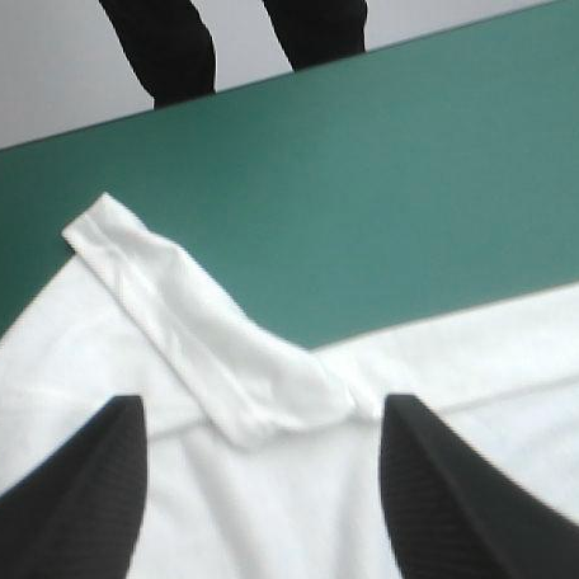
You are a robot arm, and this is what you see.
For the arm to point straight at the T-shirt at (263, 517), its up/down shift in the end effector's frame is 0.164 m down.
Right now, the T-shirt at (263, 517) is 0.231 m from the gripper tips.
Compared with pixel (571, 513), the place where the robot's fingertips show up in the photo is higher.
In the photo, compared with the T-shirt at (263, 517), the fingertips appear higher.
